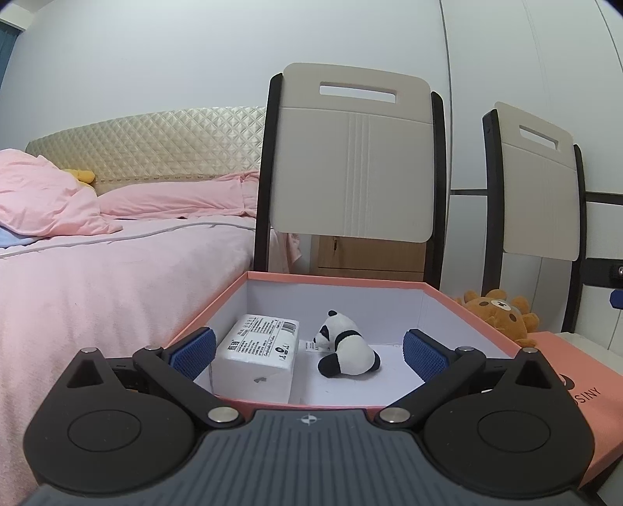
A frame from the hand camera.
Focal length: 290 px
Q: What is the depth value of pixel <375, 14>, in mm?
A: 1100 millimetres
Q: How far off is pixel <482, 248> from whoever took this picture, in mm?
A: 1041 millimetres
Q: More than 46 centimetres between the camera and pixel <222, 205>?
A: Yes
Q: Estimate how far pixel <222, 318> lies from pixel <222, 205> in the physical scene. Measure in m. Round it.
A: 0.61 metres
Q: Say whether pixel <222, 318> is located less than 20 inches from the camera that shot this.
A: Yes
